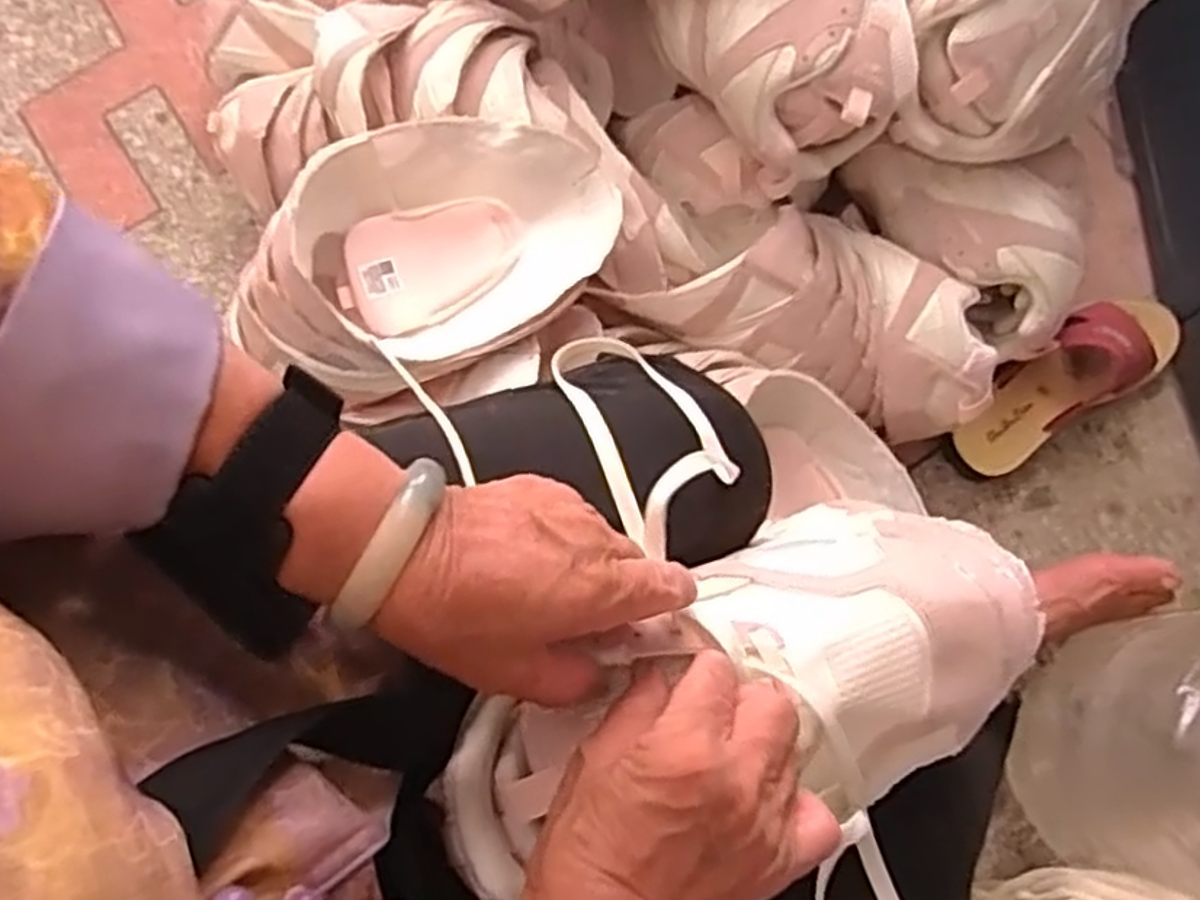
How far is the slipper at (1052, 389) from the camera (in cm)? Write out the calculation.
Edges: (953, 454), (1171, 313)
Actual span parallel to the image plane ≈ 22.2 cm
Apparent span = √((1171 − 953)² + (454 − 313)²) = 260 px
Focal length ≈ 940 px
Distance = focal length × actual span / apparent span = 940 × 22.2 / 260 = 80.3 cm
